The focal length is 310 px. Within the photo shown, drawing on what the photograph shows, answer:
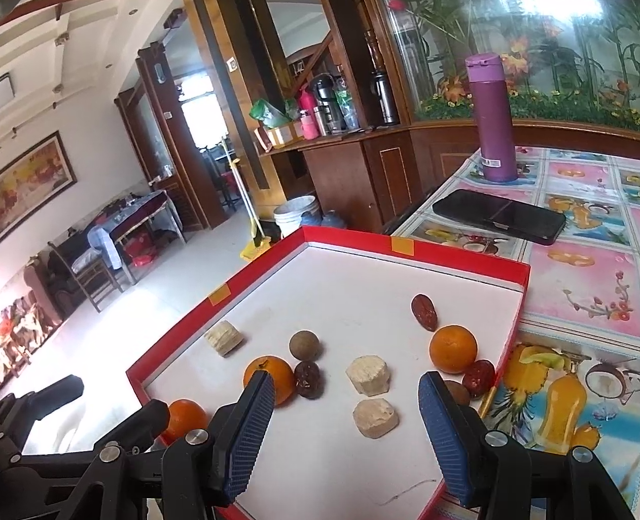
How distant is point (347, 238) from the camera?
34.1 centimetres

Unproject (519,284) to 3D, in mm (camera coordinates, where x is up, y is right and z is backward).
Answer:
(-17, 166, -222)

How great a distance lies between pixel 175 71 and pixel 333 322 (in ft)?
14.465

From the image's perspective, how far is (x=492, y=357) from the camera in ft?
0.597

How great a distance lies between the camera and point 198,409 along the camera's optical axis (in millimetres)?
186

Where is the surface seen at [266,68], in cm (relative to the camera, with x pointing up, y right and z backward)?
(135.7, -39.4, -188.1)

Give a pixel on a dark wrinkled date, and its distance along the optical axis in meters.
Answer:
[308, 380], 0.193 meters

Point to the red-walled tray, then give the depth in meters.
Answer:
(477, 260), 0.243 meters

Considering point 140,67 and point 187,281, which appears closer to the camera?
point 187,281

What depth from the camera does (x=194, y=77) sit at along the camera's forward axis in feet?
11.338

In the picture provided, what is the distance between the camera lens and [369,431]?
0.513 ft

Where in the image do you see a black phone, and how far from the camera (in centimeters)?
(498, 217), 32.7 centimeters

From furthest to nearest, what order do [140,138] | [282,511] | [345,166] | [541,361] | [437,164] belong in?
[140,138] > [345,166] > [437,164] > [541,361] > [282,511]

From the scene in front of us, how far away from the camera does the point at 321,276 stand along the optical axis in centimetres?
32.3

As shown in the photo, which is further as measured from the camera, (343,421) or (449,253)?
(449,253)

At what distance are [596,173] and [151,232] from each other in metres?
4.342

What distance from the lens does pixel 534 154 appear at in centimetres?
49.2

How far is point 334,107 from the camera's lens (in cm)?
168.5

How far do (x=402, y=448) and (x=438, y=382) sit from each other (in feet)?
0.274

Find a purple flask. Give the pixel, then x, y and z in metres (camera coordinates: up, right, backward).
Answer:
(493, 120), at (0.233, 0.269, -0.409)

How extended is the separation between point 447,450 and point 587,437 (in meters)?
0.130
